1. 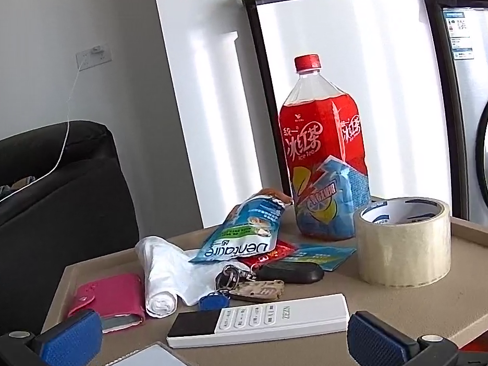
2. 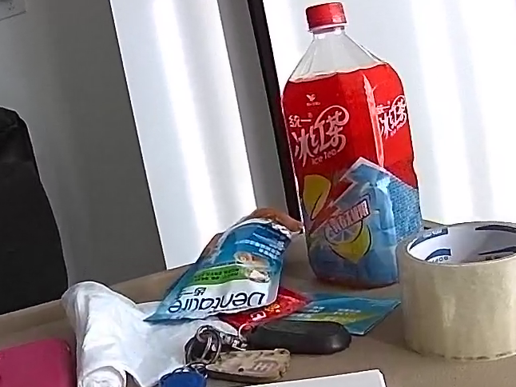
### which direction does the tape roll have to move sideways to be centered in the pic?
left

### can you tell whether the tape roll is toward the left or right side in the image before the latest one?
right

